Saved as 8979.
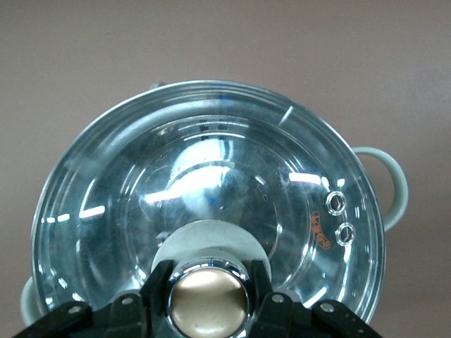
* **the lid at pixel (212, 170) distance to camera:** 19.5 centimeters
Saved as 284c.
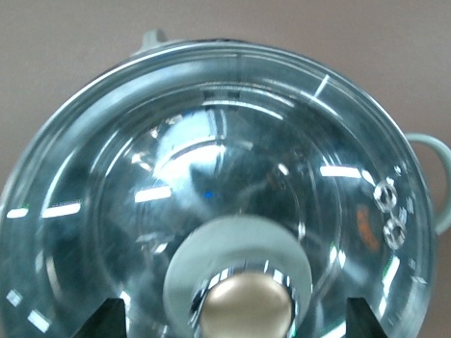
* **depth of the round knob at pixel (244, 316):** 15.6 centimeters
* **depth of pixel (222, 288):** 15.5 centimeters
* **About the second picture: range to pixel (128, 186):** 22.6 centimeters
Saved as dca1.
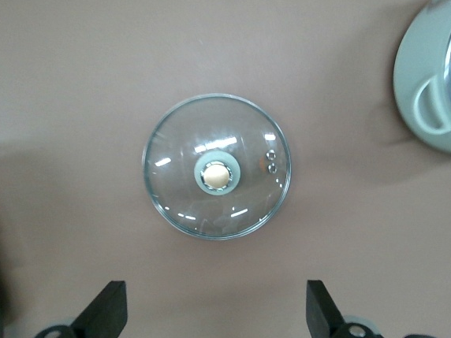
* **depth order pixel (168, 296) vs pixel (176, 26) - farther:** Pixel (168, 296)
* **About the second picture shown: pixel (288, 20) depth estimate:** 32.5 centimeters
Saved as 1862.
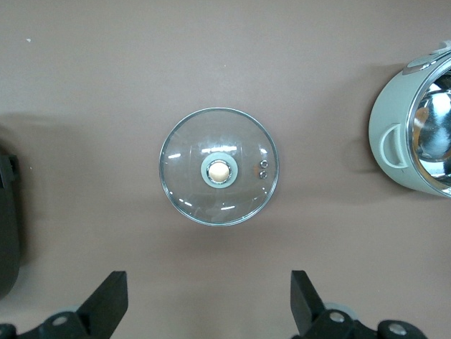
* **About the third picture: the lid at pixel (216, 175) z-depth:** 45.8 centimeters
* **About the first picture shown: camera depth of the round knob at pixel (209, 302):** 13.3 centimeters
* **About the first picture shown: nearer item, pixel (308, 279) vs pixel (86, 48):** Pixel (308, 279)
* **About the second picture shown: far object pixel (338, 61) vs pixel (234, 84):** Pixel (338, 61)
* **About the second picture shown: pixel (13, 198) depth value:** 19.9 centimeters
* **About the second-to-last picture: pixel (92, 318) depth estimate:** 11.7 centimeters
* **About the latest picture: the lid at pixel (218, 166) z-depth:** 52.0 centimeters
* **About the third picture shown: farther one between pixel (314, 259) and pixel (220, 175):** Pixel (314, 259)
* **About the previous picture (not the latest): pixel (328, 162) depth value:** 49.8 centimeters
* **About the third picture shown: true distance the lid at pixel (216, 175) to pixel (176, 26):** 23.4 centimeters
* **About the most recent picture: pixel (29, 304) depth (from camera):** 60.3 centimeters
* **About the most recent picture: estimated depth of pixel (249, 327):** 61.1 centimeters
